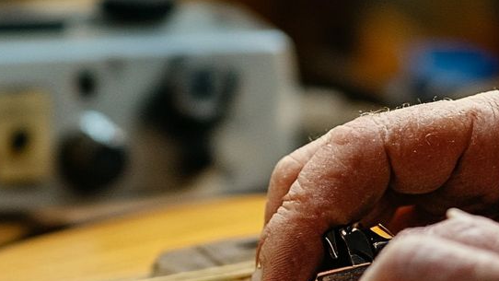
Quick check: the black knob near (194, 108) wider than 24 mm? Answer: Yep.
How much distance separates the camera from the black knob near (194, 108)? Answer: I'd estimate 91.5 cm.
